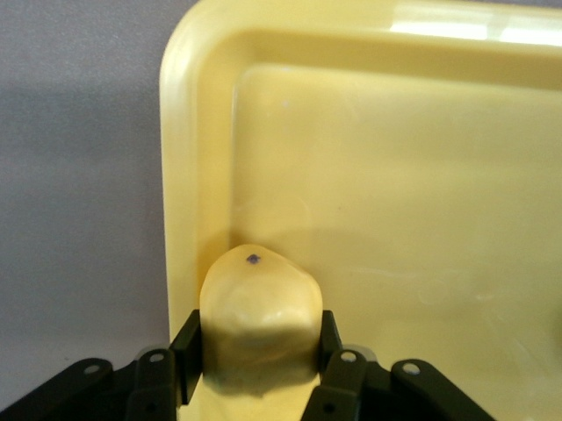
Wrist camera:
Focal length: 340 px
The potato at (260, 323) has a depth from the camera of 0.131 meters.
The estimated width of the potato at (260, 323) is 0.049 meters.
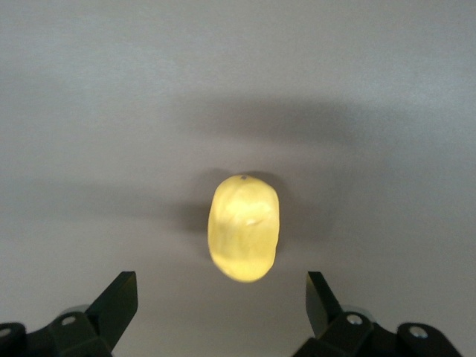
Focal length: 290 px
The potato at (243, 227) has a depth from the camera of 0.208 meters.
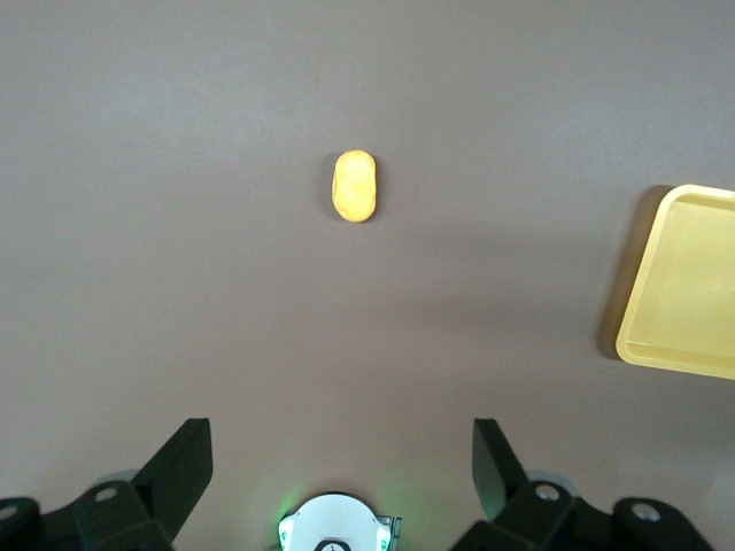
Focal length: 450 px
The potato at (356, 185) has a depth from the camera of 0.562 meters.
